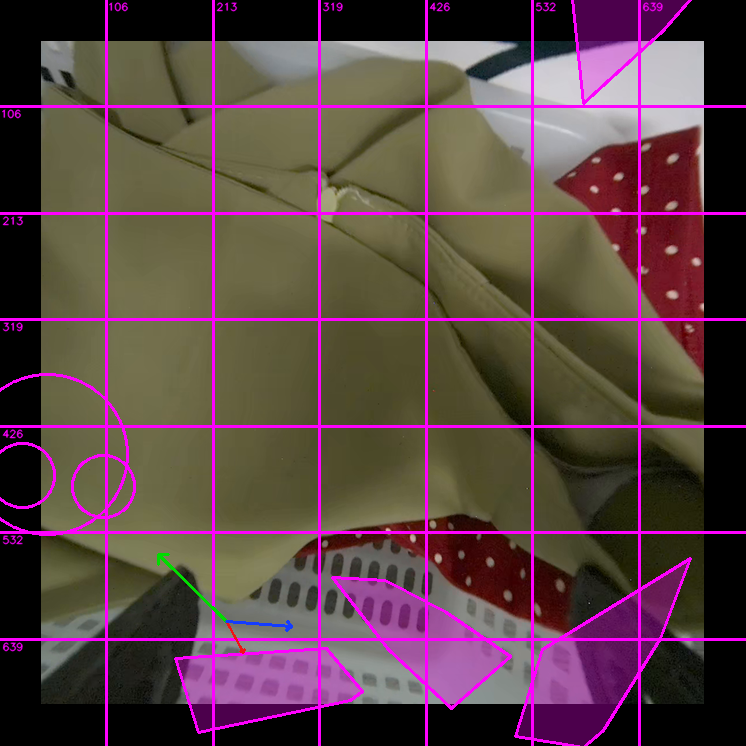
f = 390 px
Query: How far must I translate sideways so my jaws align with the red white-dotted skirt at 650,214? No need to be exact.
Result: Right by 105 mm
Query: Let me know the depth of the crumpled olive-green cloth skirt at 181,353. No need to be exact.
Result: 155 mm
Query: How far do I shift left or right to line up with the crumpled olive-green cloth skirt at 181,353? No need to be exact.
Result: Left by 76 mm
